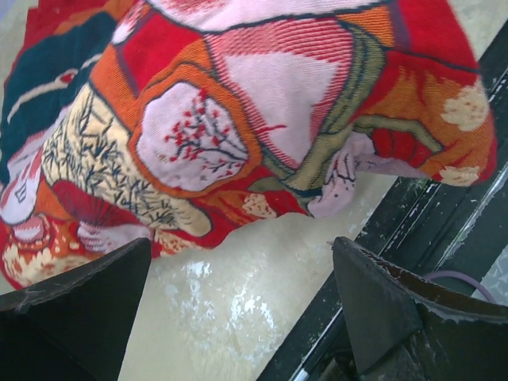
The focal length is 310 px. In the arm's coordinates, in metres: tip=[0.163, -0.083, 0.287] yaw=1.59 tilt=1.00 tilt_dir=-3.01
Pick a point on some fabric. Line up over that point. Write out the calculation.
Fabric: at (239, 119)
Where the gripper would land: (286, 244)
Gap right in the picture ≈ 0.000 m
Gap up in the picture ≈ 0.060 m
Picture right, in the arm's axes = (cos(yaw), sin(yaw)) = (cos(1.59), sin(1.59)) = (-0.019, 1.000)
Picture up, in the arm's axes = (-sin(yaw), cos(yaw)) = (-1.000, -0.019)
Move = gap right × picture right + gap up × picture up = 0.000 × (-0.019, 1.000) + 0.060 × (-1.000, -0.019) = (-0.060, -0.001) m
Goal = tip + move = (0.163, -0.083) + (-0.060, -0.001) = (0.103, -0.084) m
Length of the move = √((-0.060)² + (-0.001)²) = 0.060 m
Lined up before the move (within 0.02 m)? 0.060 ≥ 0.02, so no
